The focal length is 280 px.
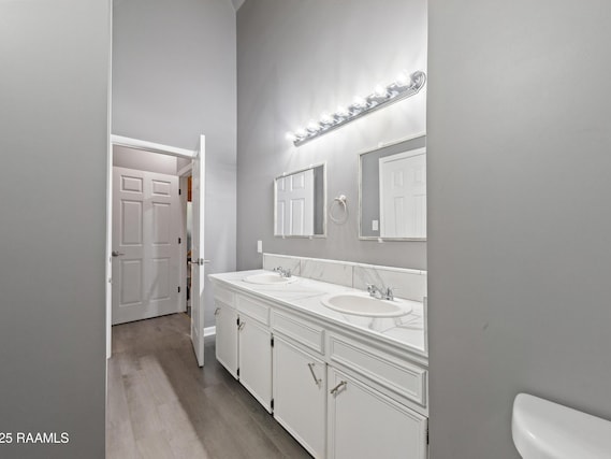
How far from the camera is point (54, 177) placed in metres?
0.94

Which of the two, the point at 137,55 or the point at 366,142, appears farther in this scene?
the point at 137,55

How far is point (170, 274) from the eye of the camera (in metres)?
4.14

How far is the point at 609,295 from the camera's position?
1.31 feet

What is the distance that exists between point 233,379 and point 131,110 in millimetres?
2690

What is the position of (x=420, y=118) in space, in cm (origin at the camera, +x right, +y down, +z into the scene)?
(63, -61, 153)

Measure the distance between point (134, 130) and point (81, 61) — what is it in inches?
85.4

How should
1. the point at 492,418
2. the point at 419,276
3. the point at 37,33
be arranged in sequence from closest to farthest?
1. the point at 492,418
2. the point at 37,33
3. the point at 419,276

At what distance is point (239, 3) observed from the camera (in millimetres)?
3454

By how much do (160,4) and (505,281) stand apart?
3.97 meters

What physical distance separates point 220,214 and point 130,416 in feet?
6.80

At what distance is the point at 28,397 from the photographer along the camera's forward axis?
92 centimetres

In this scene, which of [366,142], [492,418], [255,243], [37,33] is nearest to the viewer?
[492,418]

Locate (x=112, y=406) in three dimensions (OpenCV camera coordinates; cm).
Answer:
(-130, 120, 197)

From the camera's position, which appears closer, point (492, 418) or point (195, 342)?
point (492, 418)

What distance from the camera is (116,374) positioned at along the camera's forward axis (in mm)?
2409

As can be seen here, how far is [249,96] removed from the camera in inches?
128

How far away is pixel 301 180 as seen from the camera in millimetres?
2416

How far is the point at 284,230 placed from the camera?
262cm

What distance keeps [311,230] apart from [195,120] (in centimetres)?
203

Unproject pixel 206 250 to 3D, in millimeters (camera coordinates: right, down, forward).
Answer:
(-1127, 247, 3304)

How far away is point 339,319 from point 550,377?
2.63ft

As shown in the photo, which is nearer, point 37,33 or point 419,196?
point 37,33
